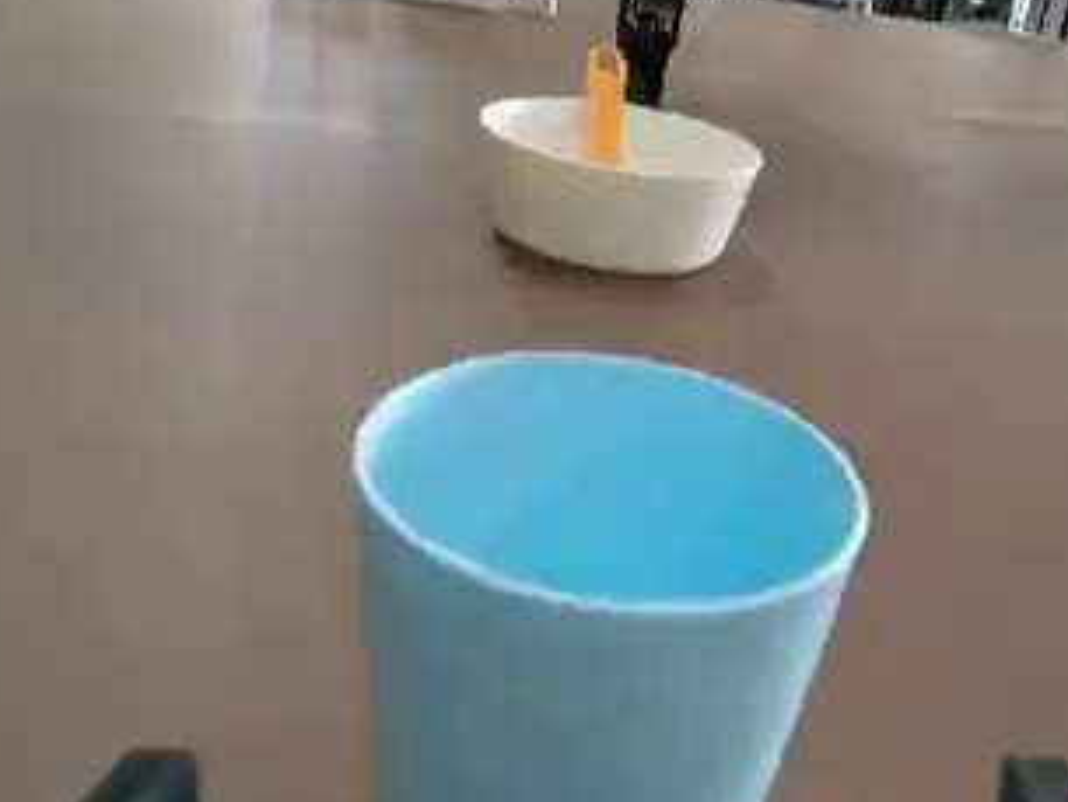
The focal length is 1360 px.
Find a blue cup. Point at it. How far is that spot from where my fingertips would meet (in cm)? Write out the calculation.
Where the fingertips would meet: at (606, 772), depth ≈ 15.6 cm
Blue cup: at (607, 541), depth ≈ 24.2 cm
Ahead = object depth - fingertip depth = 24.2 - 15.6 = 8.6 cm
Right of the fingertips ≈ -0.4 cm
Down from the fingertips ≈ -1.3 cm
Distance = √(ahead² + right² + down²) = √(8.6² + (-0.4)² + (-1.3)²) = 8.7 cm
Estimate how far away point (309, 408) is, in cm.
39.4
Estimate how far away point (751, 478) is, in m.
0.230
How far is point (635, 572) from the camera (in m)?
0.243
